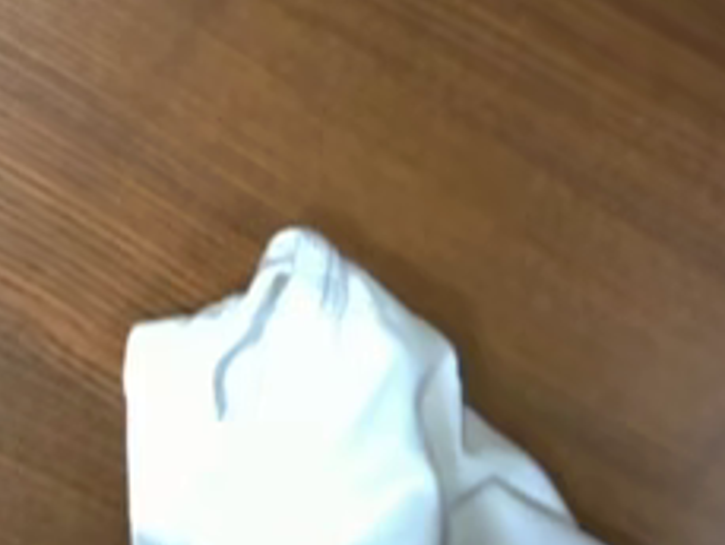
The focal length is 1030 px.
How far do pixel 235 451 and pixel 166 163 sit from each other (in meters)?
0.068

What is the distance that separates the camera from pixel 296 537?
0.230 m

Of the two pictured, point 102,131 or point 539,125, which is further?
point 539,125

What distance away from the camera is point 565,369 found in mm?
268

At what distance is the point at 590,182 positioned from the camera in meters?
0.264

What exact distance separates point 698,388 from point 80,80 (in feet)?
0.552

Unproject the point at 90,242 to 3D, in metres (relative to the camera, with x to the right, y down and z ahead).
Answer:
(-0.063, -0.007, 0.235)

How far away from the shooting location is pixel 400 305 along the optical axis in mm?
236

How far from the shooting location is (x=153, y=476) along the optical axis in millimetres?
236

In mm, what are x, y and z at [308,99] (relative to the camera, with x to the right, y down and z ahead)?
(-13, -40, 244)

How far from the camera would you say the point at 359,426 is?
0.228 metres

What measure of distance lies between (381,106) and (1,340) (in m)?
0.105

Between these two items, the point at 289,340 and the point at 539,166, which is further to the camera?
the point at 539,166

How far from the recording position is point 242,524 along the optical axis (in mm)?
232

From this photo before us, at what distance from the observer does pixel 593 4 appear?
0.258 meters

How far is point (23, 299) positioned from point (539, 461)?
13.3 cm

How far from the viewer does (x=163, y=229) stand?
23.9 centimetres

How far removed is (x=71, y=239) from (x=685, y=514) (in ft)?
0.552

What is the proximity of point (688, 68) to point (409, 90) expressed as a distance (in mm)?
67

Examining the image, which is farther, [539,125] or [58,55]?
[539,125]

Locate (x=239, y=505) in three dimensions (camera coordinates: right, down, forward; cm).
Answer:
(-2.8, 5.3, 23.2)
